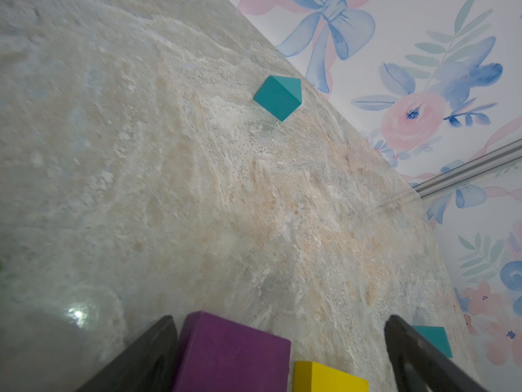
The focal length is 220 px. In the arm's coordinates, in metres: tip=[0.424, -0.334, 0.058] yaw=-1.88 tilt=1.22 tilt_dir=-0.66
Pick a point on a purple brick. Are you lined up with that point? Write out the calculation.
Purple brick: at (235, 358)
Where the gripper would land if it went straight down: (244, 329)
Error right in the image ≈ -0.004 m
Error up in the image ≈ -0.012 m
Image right, in the arm's axes = (cos(yaw), sin(yaw)) = (cos(-1.88), sin(-1.88)) = (-0.304, -0.953)
Image up, in the arm's axes = (-sin(yaw), cos(yaw)) = (0.953, -0.304)
Move = error right * image right + error up * image up = -0.004 * (-0.304, -0.953) + (-0.012) * (0.953, -0.304) = (-0.010, 0.007) m
New position = tip + move = (0.424, -0.334) + (-0.010, 0.007) = (0.414, -0.327) m
Length of the move = sqrt((-0.010)^2 + 0.007^2) = 0.012 m
Lined up (within 0.02 m)? 0.012 < 0.02, so yes
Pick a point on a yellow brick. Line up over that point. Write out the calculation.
Yellow brick: at (316, 377)
Where the gripper would land if it went straight down: (244, 329)
Error right in the image ≈ 0.053 m
Error up in the image ≈ -0.020 m
Image right, in the arm's axes = (cos(yaw), sin(yaw)) = (cos(-1.88), sin(-1.88)) = (-0.304, -0.953)
Image up, in the arm's axes = (-sin(yaw), cos(yaw)) = (0.953, -0.304)
Move = error right * image right + error up * image up = 0.053 * (-0.304, -0.953) + (-0.020) * (0.953, -0.304) = (-0.035, -0.044) m
New position = tip + move = (0.424, -0.334) + (-0.035, -0.044) = (0.389, -0.378) m
Length of the move = sqrt((-0.035)^2 + (-0.044)^2) = 0.056 m
Already lined up (within 0.02 m)? 0.056 >= 0.02, so no
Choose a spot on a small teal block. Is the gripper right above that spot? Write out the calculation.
Small teal block: at (279, 94)
Where the gripper would land if it went straight down: (244, 329)
Error right in the image ≈ 0.008 m
Error up in the image ≈ 0.188 m
Image right, in the arm's axes = (cos(yaw), sin(yaw)) = (cos(-1.88), sin(-1.88)) = (-0.304, -0.953)
Image up, in the arm's axes = (-sin(yaw), cos(yaw)) = (0.953, -0.304)
Move = error right * image right + error up * image up = 0.008 * (-0.304, -0.953) + 0.188 * (0.953, -0.304) = (0.177, -0.065) m
New position = tip + move = (0.424, -0.334) + (0.177, -0.065) = (0.601, -0.399) m
Length of the move = sqrt(0.177^2 + (-0.065)^2) = 0.189 m
Lined up (within 0.02 m)? 0.189 >= 0.02, so no
